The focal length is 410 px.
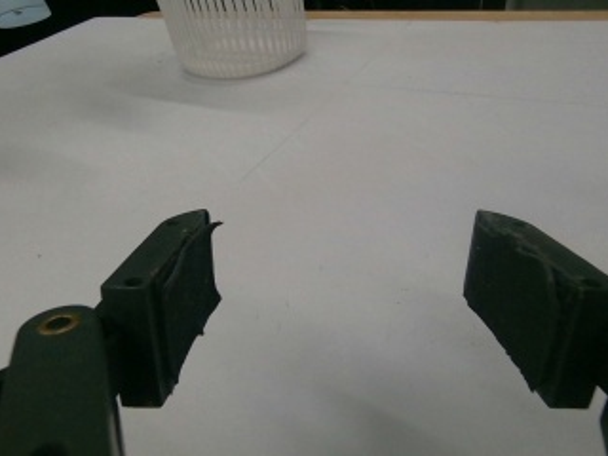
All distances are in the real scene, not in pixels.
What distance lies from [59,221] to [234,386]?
0.522 ft

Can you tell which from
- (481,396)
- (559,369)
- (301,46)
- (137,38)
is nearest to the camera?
(559,369)

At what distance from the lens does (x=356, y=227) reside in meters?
0.20

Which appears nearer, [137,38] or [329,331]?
[329,331]

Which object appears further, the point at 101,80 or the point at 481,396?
the point at 101,80

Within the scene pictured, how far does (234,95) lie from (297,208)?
16.0 centimetres

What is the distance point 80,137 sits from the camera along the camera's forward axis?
0.32m

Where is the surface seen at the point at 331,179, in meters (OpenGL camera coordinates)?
(0.015, 0.027, -0.231)

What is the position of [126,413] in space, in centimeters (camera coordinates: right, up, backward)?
(-6.3, -6.6, -14.5)

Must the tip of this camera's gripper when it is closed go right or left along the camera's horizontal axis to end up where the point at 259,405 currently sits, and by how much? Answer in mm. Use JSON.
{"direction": "left", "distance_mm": 25}

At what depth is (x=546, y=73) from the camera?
0.29 metres

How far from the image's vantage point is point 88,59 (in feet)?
1.52

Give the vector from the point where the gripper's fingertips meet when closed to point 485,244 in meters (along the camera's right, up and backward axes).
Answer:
(0.032, 0.005, 0.018)

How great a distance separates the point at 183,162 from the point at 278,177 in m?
0.07

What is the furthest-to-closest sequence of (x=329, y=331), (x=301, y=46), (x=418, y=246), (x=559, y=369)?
(x=301, y=46) > (x=418, y=246) > (x=329, y=331) > (x=559, y=369)

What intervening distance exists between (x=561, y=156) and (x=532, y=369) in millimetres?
178

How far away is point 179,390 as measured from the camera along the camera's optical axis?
14.9cm

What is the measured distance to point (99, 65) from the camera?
0.44 metres

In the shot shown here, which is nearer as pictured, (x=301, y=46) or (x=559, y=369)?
(x=559, y=369)

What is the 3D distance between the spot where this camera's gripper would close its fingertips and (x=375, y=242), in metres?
0.08

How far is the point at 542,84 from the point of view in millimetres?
275

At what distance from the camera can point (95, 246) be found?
21.7 cm

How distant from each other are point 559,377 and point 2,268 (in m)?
0.25

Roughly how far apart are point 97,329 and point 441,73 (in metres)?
0.31

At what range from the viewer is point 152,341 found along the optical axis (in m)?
0.07

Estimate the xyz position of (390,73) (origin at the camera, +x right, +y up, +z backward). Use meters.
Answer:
(0.068, 0.121, -0.322)

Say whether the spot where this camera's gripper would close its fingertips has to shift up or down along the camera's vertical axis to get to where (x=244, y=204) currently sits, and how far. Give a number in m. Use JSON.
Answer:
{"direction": "up", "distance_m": 0.021}
